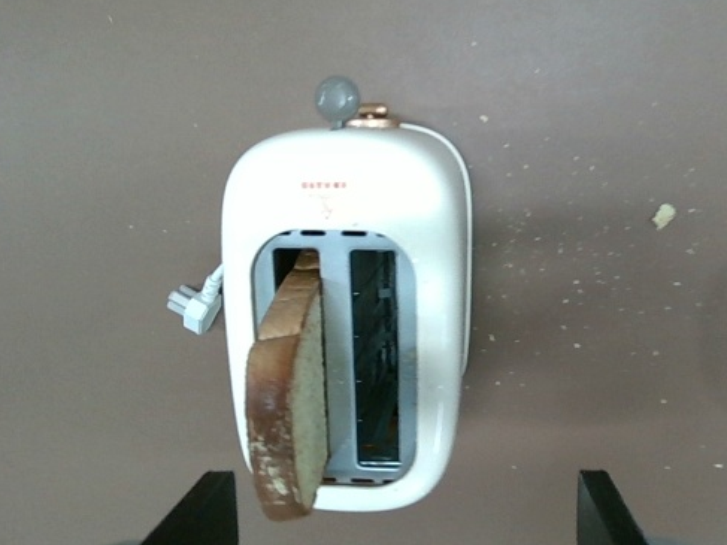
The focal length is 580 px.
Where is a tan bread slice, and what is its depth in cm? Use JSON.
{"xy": [285, 411], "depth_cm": 24.6}
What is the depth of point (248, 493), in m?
0.53
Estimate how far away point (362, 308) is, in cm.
32.4
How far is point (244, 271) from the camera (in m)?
0.31
